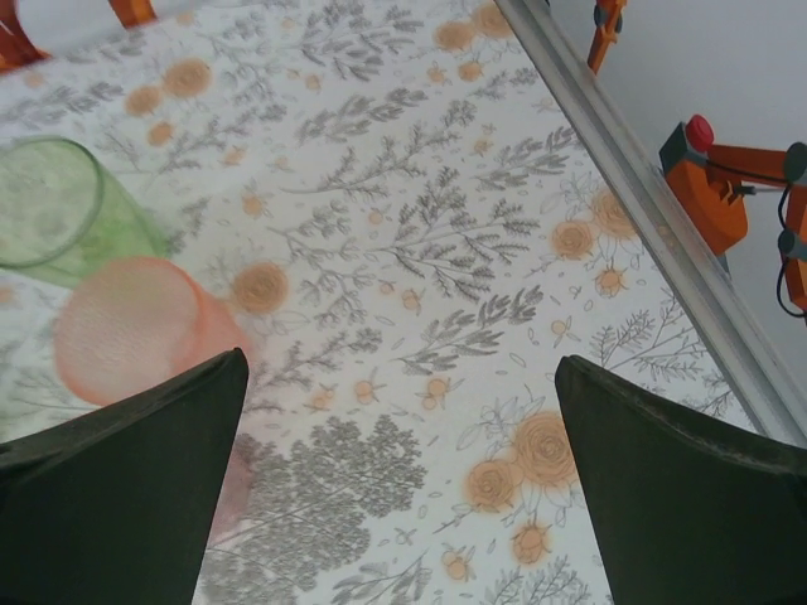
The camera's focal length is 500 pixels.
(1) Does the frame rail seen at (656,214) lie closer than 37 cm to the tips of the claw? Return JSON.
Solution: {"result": true}
